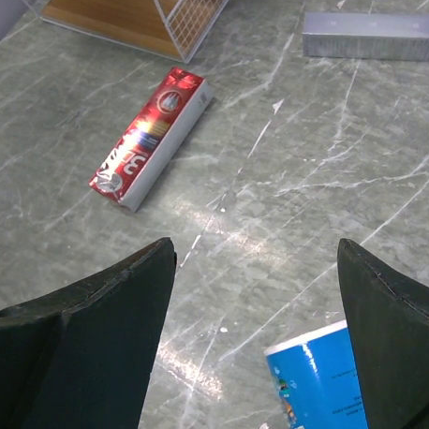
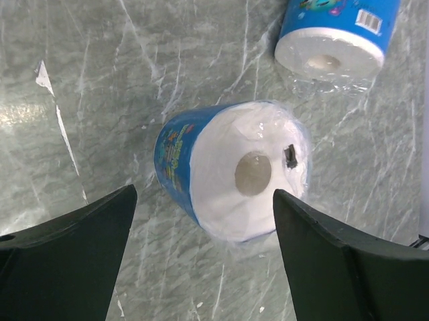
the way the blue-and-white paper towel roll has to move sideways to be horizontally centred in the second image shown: left.
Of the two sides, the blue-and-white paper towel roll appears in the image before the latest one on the right.
